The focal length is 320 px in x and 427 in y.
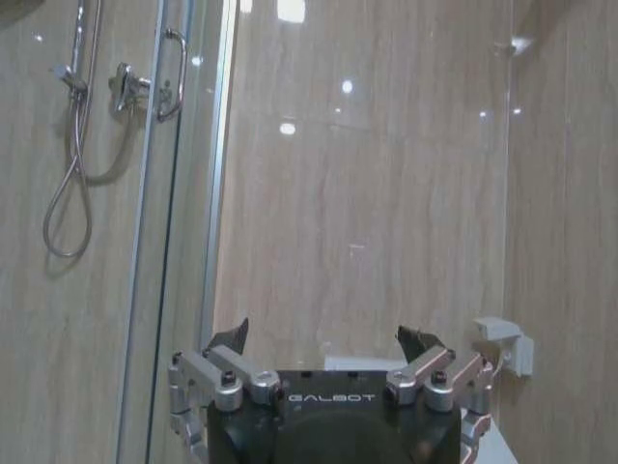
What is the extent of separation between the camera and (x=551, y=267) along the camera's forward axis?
99.4 centimetres

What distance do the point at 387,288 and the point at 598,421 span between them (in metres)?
0.61

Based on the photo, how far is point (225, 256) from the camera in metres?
1.09

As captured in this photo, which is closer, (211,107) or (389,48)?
(211,107)

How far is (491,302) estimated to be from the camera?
3.821 ft

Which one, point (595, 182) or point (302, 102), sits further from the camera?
point (302, 102)

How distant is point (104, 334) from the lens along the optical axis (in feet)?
3.42

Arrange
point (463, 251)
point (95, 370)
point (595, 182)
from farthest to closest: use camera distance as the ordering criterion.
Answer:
point (463, 251) → point (95, 370) → point (595, 182)

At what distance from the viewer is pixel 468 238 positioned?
3.860 feet

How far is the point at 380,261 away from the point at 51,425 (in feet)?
3.84

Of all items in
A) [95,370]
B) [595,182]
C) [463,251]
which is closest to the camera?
[595,182]

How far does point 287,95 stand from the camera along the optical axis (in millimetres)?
1163

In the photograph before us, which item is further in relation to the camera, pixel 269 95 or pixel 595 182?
pixel 269 95

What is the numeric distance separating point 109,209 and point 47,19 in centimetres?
57.1

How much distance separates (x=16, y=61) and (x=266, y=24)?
876 mm

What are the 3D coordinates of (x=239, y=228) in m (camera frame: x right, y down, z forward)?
(-0.257, -0.022, 1.103)

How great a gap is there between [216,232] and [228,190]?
12.0cm

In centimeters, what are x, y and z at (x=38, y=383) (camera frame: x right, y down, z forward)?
(-90.2, 35.9, 102.6)

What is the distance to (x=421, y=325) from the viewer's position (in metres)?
1.14

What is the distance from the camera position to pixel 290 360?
1.08 metres

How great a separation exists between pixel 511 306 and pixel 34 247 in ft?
5.50

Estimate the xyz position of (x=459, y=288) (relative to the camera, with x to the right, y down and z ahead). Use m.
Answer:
(0.540, 0.143, 1.161)

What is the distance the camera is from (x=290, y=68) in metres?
1.18
